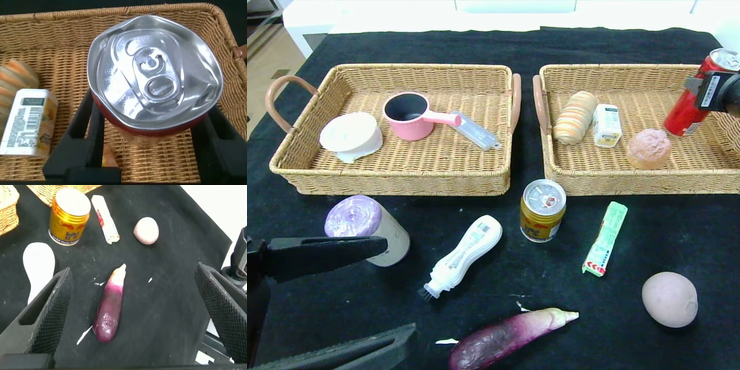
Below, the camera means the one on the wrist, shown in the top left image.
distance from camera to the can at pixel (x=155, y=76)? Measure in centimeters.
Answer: I'd estimate 9.3 cm.
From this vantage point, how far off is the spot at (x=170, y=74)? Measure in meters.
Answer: Around 0.093 m.
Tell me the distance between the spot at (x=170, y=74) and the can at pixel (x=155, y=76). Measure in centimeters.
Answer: Estimated: 0.9 cm.
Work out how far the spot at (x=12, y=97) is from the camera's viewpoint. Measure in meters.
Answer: Roughly 0.231 m from the viewpoint.
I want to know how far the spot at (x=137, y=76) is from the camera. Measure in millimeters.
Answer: The depth is 94 mm.
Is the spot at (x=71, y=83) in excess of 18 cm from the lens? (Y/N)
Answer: Y
